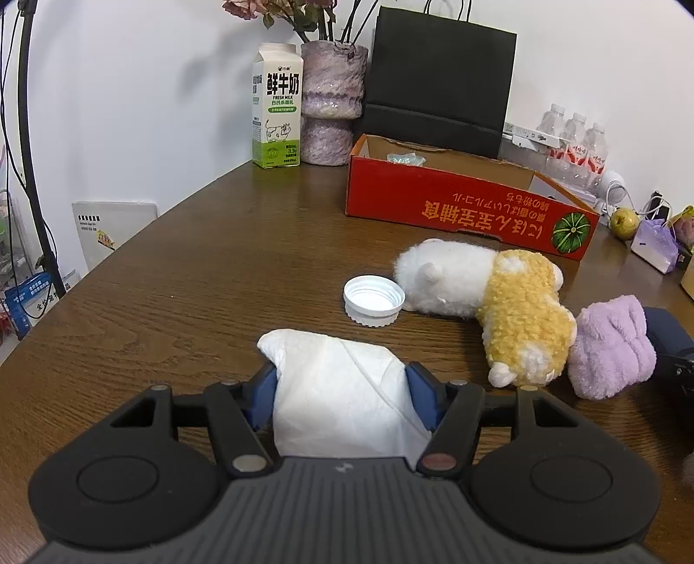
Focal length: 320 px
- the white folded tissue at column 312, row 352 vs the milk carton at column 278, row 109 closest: The white folded tissue.
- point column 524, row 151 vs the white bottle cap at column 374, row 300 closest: The white bottle cap at column 374, row 300.
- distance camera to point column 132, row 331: 18.5 cm.
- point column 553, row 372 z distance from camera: 15.0 cm.
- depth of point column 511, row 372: 15.6 cm.
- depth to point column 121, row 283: 22.7 cm.
